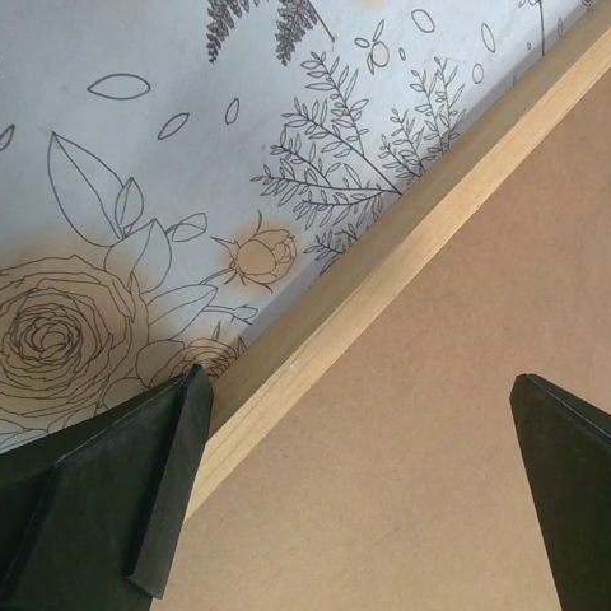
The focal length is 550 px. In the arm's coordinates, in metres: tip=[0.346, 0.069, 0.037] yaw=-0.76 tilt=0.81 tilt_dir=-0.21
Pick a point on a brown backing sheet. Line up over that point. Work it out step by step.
Brown backing sheet: pixel (371, 514)
Going straight down, the gripper lands at: (322, 358)
Error right in the image ≈ 0.020 m
Error up in the image ≈ -0.079 m
Image right, in the arm's axes = (cos(yaw), sin(yaw)) = (cos(-0.76), sin(-0.76)) = (0.725, -0.689)
Image up, in the arm's axes = (-sin(yaw), cos(yaw)) = (0.689, 0.725)
Move = error right · image right + error up · image up = 0.020 · (0.725, -0.689) + (-0.079) · (0.689, 0.725) = (-0.040, -0.071) m
Goal = tip + move = (0.346, 0.069) + (-0.040, -0.071) = (0.306, -0.002) m
Length of the move = √((-0.040)² + (-0.071)²) = 0.081 m
Lined up before the move (within 0.02 m)? 0.081 ≥ 0.02, so no
